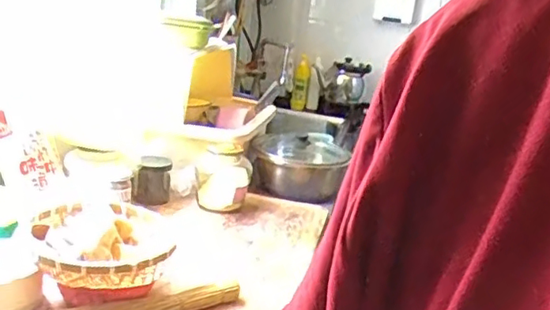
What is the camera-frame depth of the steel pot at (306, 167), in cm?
153.3
